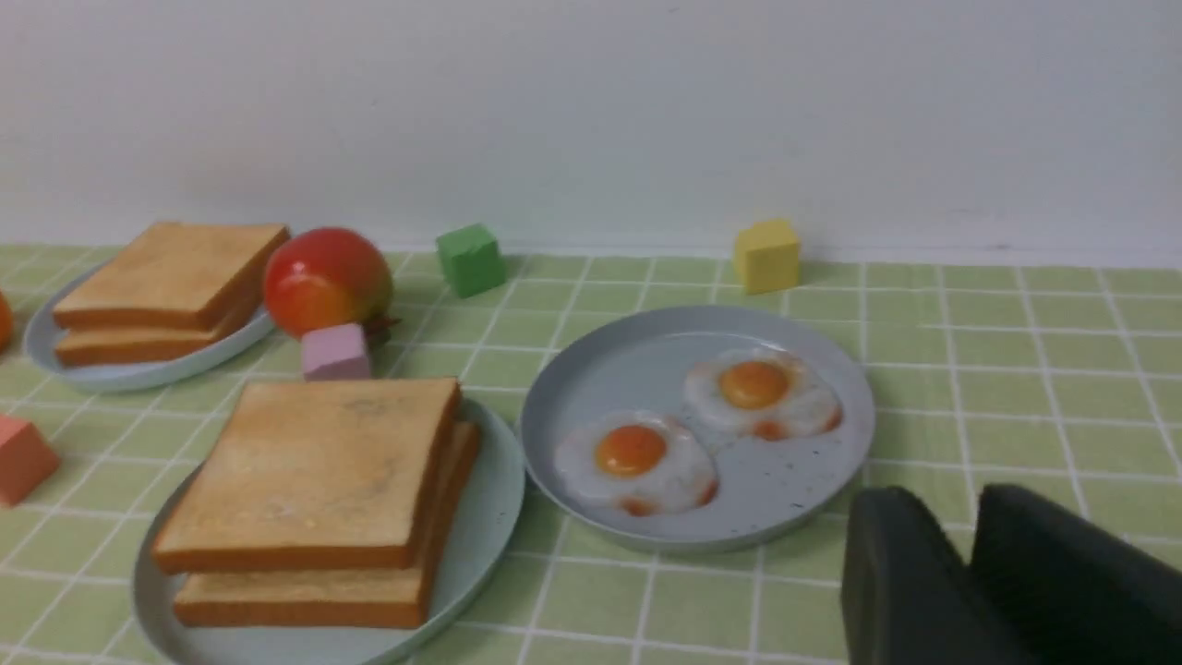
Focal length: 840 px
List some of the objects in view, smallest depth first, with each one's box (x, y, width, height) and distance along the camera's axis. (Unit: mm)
toasted bread slice: [174, 422, 306, 207]; 366 mm
toasted bread slice: [153, 378, 307, 196]; 399 mm
fried egg: [555, 410, 163, 106]; 429 mm
fried egg: [683, 347, 159, 94]; 462 mm
red block: [0, 414, 60, 93]; 474 mm
pink block: [301, 324, 71, 57]; 493 mm
gray plate: [520, 306, 354, 246]; 508 mm
red apple: [264, 227, 129, 112]; 509 mm
yellow block: [733, 218, 67, 77]; 542 mm
toasted bread slice: [54, 294, 207, 73]; 554 mm
green block: [436, 224, 71, 74]; 581 mm
gray plate: [23, 265, 251, 127]; 587 mm
toasted bread slice: [53, 222, 237, 110]; 587 mm

